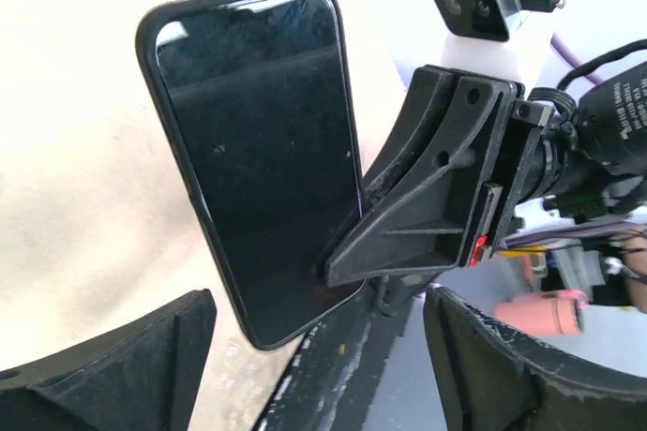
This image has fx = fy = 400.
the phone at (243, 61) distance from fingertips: 3.4 inches
